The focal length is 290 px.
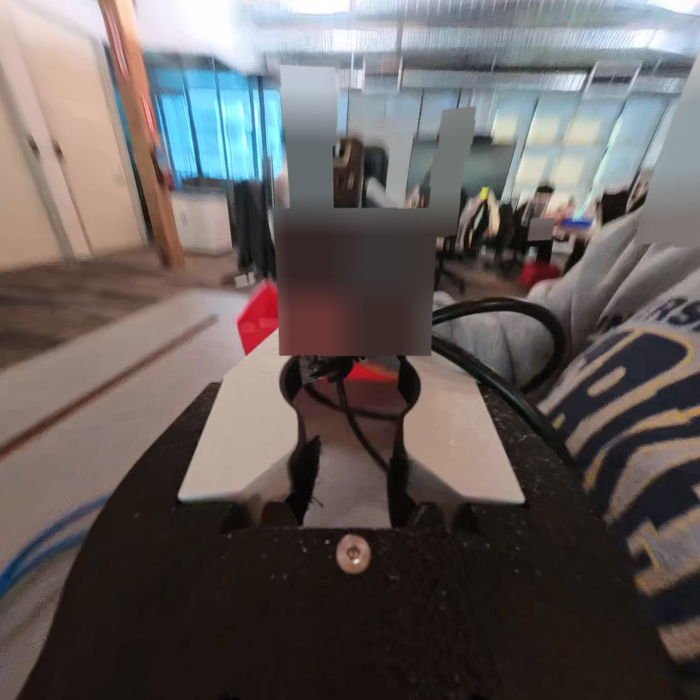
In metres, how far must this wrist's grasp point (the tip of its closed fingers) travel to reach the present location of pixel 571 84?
6.91

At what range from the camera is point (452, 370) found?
0.10 meters

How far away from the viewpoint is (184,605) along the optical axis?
0.143ft

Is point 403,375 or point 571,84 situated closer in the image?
point 403,375

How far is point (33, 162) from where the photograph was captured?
3094 millimetres

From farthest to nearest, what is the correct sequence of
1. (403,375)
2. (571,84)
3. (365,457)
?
1. (571,84)
2. (365,457)
3. (403,375)

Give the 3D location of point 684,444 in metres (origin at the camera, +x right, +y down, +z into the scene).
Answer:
(0.184, 0.052, 0.161)

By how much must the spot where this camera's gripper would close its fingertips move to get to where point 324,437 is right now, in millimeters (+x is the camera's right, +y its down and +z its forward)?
(-33, 126, 221)

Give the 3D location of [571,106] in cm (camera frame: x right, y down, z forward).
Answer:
(364.1, -401.3, 483.6)

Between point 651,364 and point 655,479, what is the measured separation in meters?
0.08

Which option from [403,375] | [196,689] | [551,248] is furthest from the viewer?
[551,248]

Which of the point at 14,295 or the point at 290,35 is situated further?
the point at 290,35

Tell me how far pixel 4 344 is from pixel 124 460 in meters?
2.28

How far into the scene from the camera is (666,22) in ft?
10.65

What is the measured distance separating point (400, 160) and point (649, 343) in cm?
580.1

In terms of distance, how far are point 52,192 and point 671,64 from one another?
26.649 feet

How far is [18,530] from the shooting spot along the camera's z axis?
0.25 meters

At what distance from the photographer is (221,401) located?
0.279 ft

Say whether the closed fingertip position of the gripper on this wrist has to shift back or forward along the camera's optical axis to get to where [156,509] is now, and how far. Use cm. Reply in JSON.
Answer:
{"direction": "back", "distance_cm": 9.3}

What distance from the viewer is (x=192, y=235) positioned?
4.20m

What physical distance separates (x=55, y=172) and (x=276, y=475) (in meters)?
4.98

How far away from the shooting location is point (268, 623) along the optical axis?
4.2 centimetres

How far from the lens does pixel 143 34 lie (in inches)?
140.72

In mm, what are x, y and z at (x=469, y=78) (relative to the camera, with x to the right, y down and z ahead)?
(1868, -4259, 4608)

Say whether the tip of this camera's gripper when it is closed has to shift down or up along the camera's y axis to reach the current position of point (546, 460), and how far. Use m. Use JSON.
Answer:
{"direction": "down", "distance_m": 0.041}

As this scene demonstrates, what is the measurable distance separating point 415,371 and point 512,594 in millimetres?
62

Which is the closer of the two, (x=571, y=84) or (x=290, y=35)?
(x=290, y=35)
